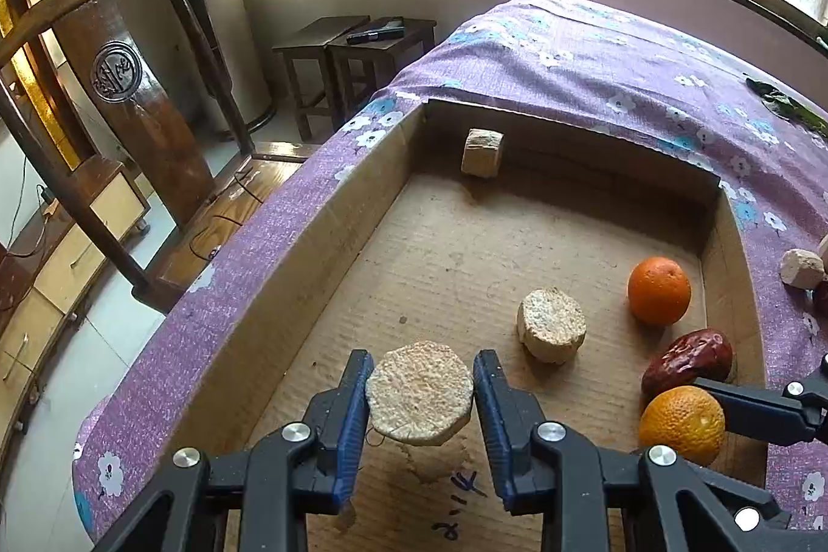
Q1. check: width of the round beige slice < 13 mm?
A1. Nope.

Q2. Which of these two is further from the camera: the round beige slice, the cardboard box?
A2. The cardboard box is further.

